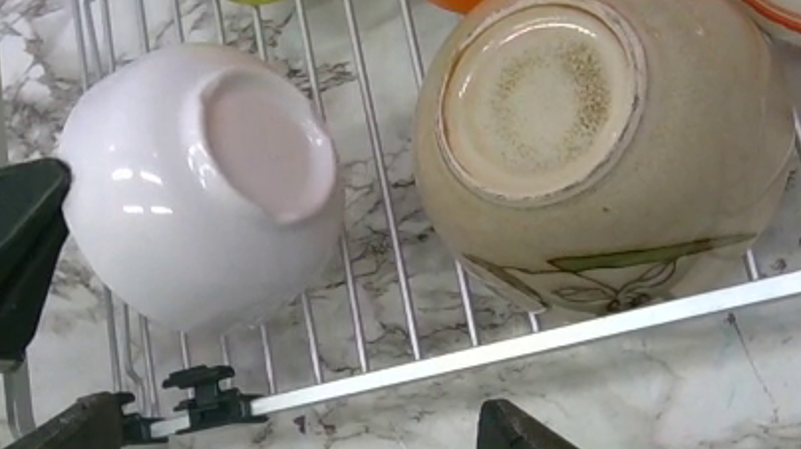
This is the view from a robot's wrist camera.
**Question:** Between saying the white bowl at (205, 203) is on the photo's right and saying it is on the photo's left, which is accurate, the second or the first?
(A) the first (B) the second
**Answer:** (B)

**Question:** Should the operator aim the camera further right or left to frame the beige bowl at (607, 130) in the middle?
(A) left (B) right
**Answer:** (B)

